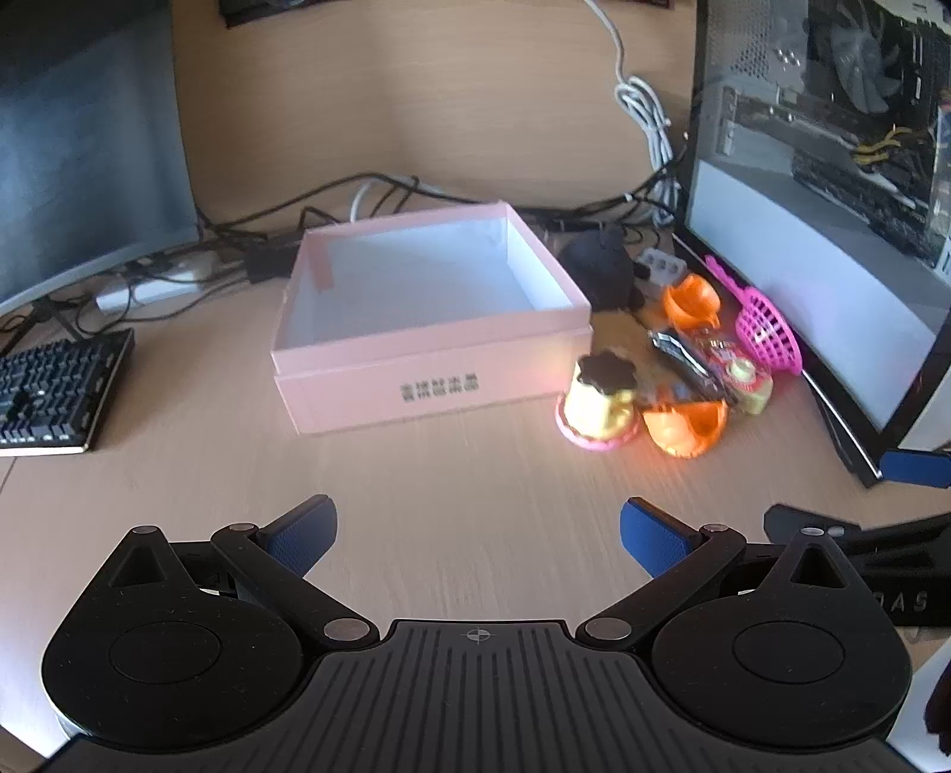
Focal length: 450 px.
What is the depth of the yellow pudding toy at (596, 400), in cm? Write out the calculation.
Real size: about 5.9 cm
Edge pixels: (594, 354), (599, 450)
Size in the image = sqrt((599 - 594)^2 + (450 - 354)^2) = 96 px
Depth = focal length * real size / size in the image = 450 * 5.9 / 96 = 27.7 cm
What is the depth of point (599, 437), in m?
0.265
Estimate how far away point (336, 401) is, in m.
0.264
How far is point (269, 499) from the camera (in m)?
0.246
